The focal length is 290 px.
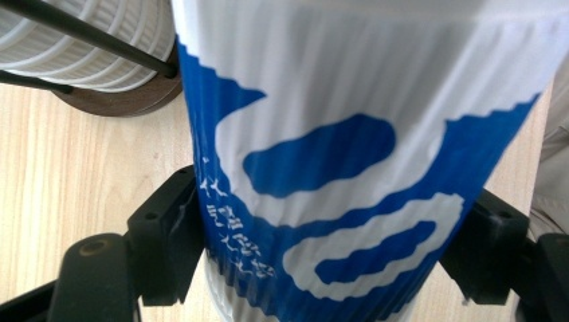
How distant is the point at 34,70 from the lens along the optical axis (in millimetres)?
118

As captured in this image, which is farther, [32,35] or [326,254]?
[32,35]

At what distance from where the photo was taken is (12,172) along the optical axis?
190 millimetres

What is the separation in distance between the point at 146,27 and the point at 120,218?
0.395 ft

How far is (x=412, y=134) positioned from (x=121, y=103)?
174 mm

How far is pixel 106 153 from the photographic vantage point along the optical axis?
0.186 m

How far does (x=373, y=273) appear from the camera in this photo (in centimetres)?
6.5

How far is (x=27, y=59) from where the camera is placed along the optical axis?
107mm

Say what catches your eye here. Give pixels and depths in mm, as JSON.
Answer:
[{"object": "cup", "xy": [349, 167], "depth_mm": 50}]

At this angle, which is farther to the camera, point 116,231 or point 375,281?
point 116,231

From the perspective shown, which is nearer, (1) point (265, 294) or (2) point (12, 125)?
(1) point (265, 294)

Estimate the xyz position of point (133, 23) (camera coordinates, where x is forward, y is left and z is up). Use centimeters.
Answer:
(12.9, 6.7, 6.1)

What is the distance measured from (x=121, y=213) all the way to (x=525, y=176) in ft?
0.828

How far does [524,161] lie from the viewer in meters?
0.173

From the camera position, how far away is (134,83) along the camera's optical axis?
164mm

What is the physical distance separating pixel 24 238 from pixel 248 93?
231 millimetres

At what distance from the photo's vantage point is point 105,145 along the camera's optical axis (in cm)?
18.5

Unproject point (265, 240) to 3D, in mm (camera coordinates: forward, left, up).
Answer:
(63, 4, -17)
